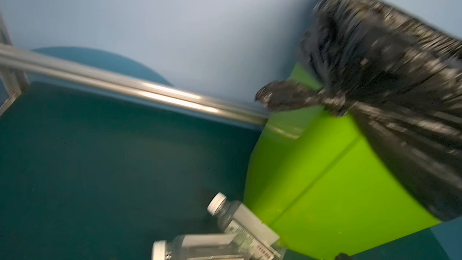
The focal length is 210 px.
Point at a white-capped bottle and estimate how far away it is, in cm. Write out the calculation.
Pixel: (257, 239)
Edges: (235, 242), (257, 217)
Size in pixels = sqrt((257 - 235)**2 + (242 - 217)**2) = 33 px
Actual size ~ 5.6 cm
Depth = focal length * actual size / size in pixels = 210 * 5.6 / 33 = 35.6 cm
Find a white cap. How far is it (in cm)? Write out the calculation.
Pixel: (213, 207)
Edges: (209, 212), (222, 194)
Size in pixels = sqrt((222 - 209)**2 + (212 - 194)**2) = 22 px
Actual size ~ 4.0 cm
Depth = focal length * actual size / size in pixels = 210 * 4.0 / 22 = 38.2 cm
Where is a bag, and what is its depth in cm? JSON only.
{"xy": [434, 101], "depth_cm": 16.6}
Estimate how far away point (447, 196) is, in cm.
23.6
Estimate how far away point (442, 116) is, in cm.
17.3
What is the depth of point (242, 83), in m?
0.53
